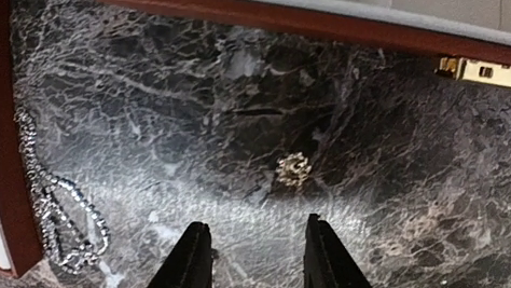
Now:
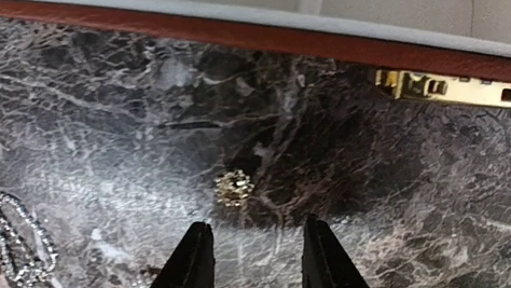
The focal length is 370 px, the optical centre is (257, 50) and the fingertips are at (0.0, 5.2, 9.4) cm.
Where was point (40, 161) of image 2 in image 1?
[102, 145]
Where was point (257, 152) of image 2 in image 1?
[315, 137]
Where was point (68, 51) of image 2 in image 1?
[139, 41]
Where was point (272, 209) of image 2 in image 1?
[324, 190]
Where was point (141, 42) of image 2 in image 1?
[213, 35]
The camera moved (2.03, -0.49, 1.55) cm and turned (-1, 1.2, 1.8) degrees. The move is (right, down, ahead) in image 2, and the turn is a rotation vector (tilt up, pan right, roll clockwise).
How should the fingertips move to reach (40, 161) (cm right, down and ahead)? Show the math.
In image 1: (102, 145)
Lens distortion: too large to triangulate
Depth by eye ≈ 12.7 cm
Right of the camera ≈ -8.8 cm
Down from the camera ≈ 4.5 cm
From the fingertips = (right, down, depth) - fingertips = (-8.8, 4.5, 12.7) - (0.0, 5.2, 9.4) = (-8.8, -0.7, 3.3) cm
Is that point where the fingertips would close? no
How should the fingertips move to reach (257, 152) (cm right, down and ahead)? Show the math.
In image 1: (315, 137)
Lens distortion: small
Corrected for the turn = (315, 137) rotated by (1, -1.2, -1.8) degrees = (309, 128)
Parallax in x = 309 - 257 = 52 px
Pixels from centre = 309 - 257 = 52 px
Depth = (focal length · move right - pixels from centre · move ahead) / parallax = (370 · 2.03 - 52 · 1.55) / 52 = (751.1 - 80.6) / 52 = 670.5 / 52 = 12.9 cm
Right of the camera = (x - centre x) · depth / focal length = (257 - 257) · 12.9 / 370 = 0.0 cm
Down from the camera = (y - centre y) · depth / focal length = (152 - 50) · 12.9 / 370 = 3.6 cm
From the fingertips = (right, down, depth) - fingertips = (0.0, 3.6, 12.9) - (0.0, 5.2, 9.4) = (0.0, -1.6, 3.5) cm
Is that point where the fingertips would close? no
